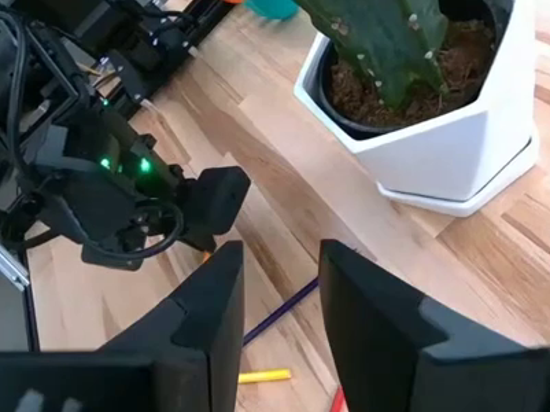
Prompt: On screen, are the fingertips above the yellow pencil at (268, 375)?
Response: Yes

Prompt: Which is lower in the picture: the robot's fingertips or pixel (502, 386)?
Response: Pixel (502, 386)

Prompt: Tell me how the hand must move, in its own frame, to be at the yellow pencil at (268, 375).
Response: 1.0 cm right, 23.0 cm down and 19.9 cm forward

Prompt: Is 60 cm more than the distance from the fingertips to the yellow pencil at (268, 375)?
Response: Yes

